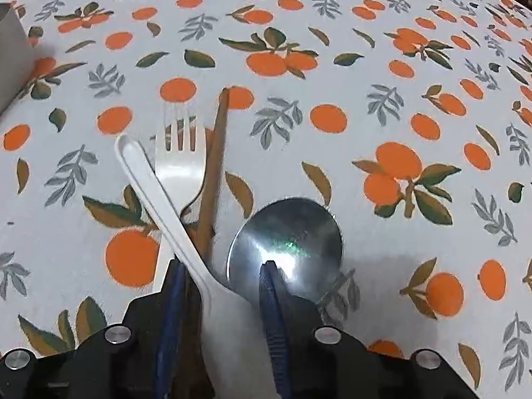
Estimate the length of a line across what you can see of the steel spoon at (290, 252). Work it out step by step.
True size ≈ 4.5 cm
Edge pixels: (229, 252), (342, 253)
Size in the image = sqrt((342 - 229)^2 + (253 - 252)^2) = 113 px
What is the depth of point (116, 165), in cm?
16.4
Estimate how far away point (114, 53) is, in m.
0.213
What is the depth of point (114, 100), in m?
0.188
